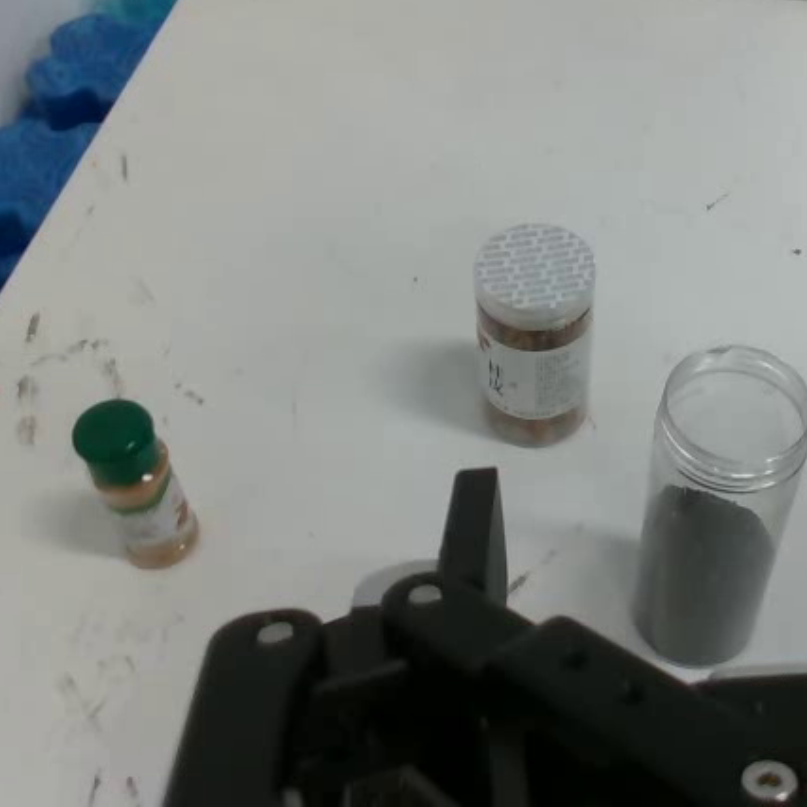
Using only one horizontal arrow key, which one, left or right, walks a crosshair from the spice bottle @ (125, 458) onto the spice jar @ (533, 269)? Right.
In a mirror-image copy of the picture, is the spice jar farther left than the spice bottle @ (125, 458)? Yes.
